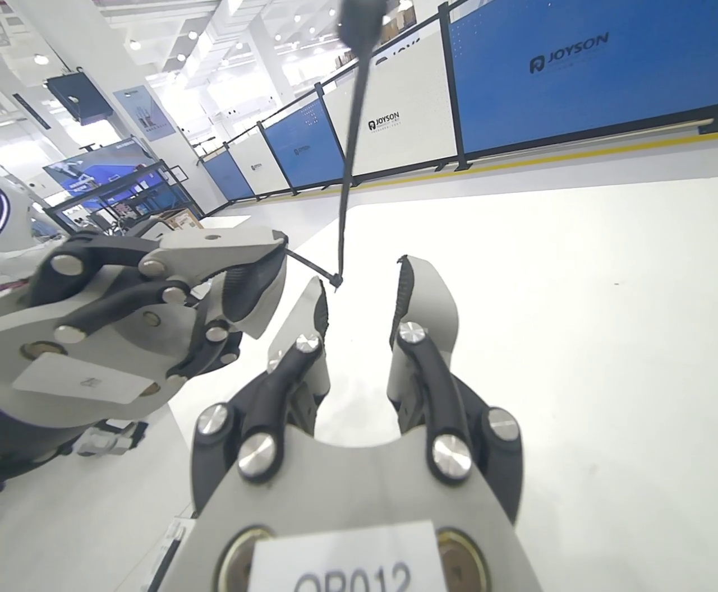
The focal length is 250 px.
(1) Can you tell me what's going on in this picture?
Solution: A robot gripper reaches over a white surface beside a second gripper that is holding a thin dark cord or rod, in a bright indoor hall lined with blue and white partitions.
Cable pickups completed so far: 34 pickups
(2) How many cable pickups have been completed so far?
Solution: 34 pickups
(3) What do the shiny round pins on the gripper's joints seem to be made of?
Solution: Silvery metal
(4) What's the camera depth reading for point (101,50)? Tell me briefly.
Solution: Seen from the camera, point (101,50) lies at a depth of 262.0 cm.
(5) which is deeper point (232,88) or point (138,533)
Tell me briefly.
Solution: Between point (232,88) and point (138,533), the one lying at greater depth is point (232,88).
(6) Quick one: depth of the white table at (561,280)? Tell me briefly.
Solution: The white table at (561,280) is at a depth of 27.8 cm.
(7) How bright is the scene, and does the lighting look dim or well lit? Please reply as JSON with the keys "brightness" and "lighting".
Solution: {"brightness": "bright", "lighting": "well lit"}
